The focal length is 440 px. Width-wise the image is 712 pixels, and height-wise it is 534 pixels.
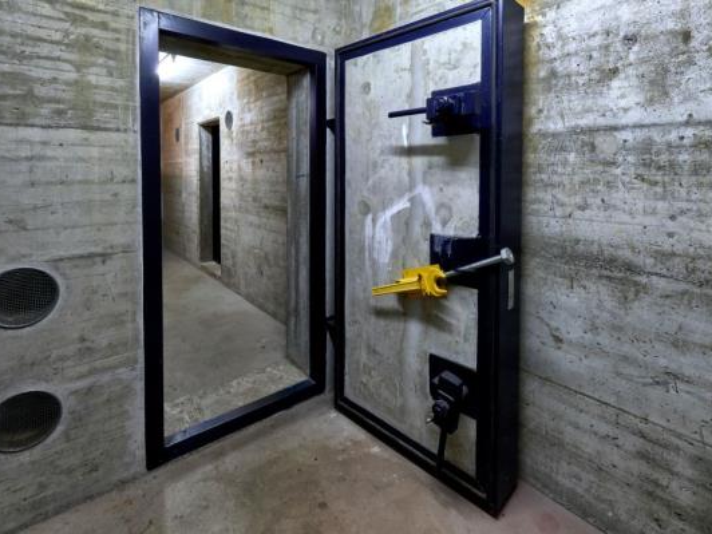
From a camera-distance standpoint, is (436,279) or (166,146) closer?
(436,279)

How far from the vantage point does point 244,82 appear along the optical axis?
4381mm

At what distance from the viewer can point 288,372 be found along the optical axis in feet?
9.20

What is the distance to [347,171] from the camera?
7.07 feet

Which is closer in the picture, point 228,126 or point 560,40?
point 560,40

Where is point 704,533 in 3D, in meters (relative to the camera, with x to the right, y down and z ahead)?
(1.06, 0.81, 1.31)

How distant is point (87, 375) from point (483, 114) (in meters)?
1.76

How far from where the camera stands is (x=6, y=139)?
148cm

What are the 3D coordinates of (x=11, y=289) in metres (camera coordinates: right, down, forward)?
(-1.17, 0.08, 1.52)

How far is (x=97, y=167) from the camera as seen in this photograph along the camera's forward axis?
5.42 ft

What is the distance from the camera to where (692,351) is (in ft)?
4.26

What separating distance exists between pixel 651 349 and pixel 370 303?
113cm

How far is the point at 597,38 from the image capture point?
144 centimetres

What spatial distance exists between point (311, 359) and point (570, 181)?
5.37 feet

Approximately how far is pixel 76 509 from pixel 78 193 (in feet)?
3.95

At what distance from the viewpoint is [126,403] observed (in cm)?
182

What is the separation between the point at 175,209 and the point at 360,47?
18.5ft

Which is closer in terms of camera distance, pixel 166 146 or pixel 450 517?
pixel 450 517

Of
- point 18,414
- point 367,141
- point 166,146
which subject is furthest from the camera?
point 166,146

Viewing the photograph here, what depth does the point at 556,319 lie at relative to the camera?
163cm

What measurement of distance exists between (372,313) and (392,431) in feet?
1.80

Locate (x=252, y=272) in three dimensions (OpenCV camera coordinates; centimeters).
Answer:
(-103, 5, 441)

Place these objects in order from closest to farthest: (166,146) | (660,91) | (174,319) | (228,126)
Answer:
(660,91)
(174,319)
(228,126)
(166,146)
